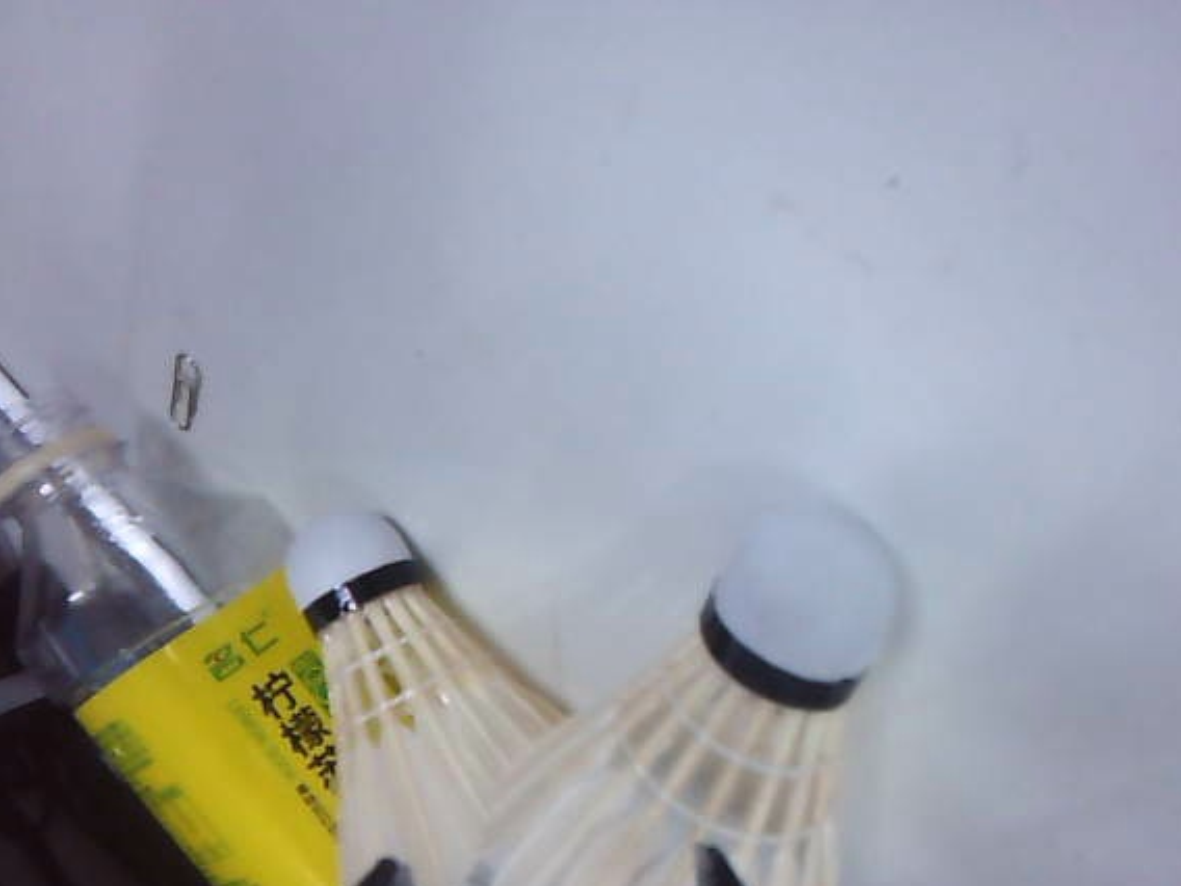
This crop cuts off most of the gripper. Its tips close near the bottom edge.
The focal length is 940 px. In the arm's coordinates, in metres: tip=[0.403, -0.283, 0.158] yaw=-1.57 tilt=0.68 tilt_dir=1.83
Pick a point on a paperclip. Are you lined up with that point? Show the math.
Paperclip: pixel (184, 383)
Spot straight below the gripper: (896, 517)
Offset right in the image ~ -0.182 m
Offset up in the image ~ -0.039 m, after correcting for the viewing angle (in raw pixels, the point is above the landing spot)
Image right, in the arm's axes = (cos(yaw), sin(yaw)) = (cos(-1.57), sin(-1.57)) = (0.001, -1.000)
Image up, in the arm's axes = (-sin(yaw), cos(yaw)) = (1.000, 0.001)
Move = offset right * image right + offset up * image up = -0.182 * (0.001, -1.000) + (-0.039) * (1.000, 0.001) = (-0.039, 0.182) m
New position = tip + move = (0.403, -0.283) + (-0.039, 0.182) = (0.364, -0.101) m
Length of the move = sqrt((-0.039)**2 + 0.182**2) = 0.186 m
Lined up (within 0.02 m)? 0.186 >= 0.02, so no
